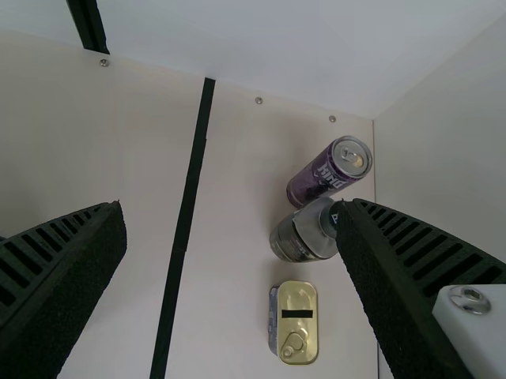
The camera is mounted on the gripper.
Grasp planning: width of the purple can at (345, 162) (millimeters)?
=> 51 mm
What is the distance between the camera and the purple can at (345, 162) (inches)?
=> 14 in
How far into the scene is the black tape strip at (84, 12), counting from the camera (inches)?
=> 17 in
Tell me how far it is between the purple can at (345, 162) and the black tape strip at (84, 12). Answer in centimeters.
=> 41 cm
